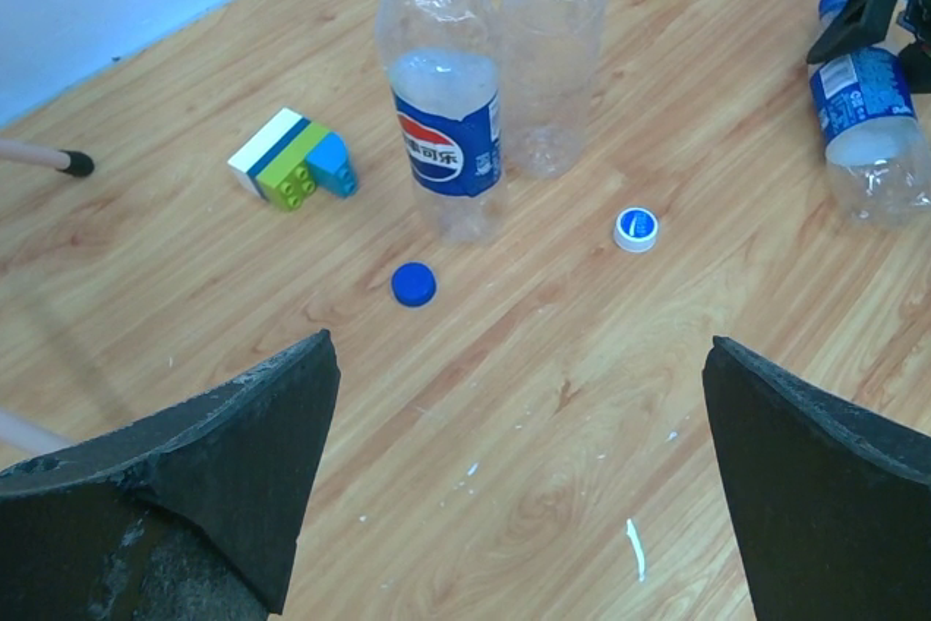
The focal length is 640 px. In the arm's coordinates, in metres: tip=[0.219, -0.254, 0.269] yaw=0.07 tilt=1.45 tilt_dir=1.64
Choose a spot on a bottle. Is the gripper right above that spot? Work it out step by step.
Bottle: pixel (435, 9)
Where the gripper would land: (536, 539)
Offset right in the picture ~ -0.044 m
Offset up in the picture ~ 0.200 m
Picture right, in the arm's axes = (cos(yaw), sin(yaw)) = (cos(0.07), sin(0.07)) = (0.998, 0.070)
Picture up, in the arm's axes = (-sin(yaw), cos(yaw)) = (-0.070, 0.998)
Move = offset right * picture right + offset up * picture up = -0.044 * (0.998, 0.070) + 0.200 * (-0.070, 0.998) = (-0.058, 0.197) m
New position = tip + move = (0.219, -0.254) + (-0.058, 0.197) = (0.161, -0.057) m
Distance to move = sqrt((-0.058)**2 + 0.197**2) = 0.205 m
Lined up (within 0.02 m)? 0.205 >= 0.02, so no
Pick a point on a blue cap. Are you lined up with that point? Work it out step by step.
Blue cap: pixel (413, 284)
Where the gripper would land: (536, 539)
Offset right in the picture ~ -0.084 m
Offset up in the picture ~ 0.161 m
Picture right, in the arm's axes = (cos(yaw), sin(yaw)) = (cos(0.07), sin(0.07)) = (0.998, 0.070)
Picture up, in the arm's axes = (-sin(yaw), cos(yaw)) = (-0.070, 0.998)
Move = offset right * picture right + offset up * picture up = -0.084 * (0.998, 0.070) + 0.161 * (-0.070, 0.998) = (-0.095, 0.155) m
New position = tip + move = (0.219, -0.254) + (-0.095, 0.155) = (0.124, -0.099) m
Distance to move = sqrt((-0.095)**2 + 0.155**2) = 0.182 m
Lined up (within 0.02 m)? 0.182 >= 0.02, so no
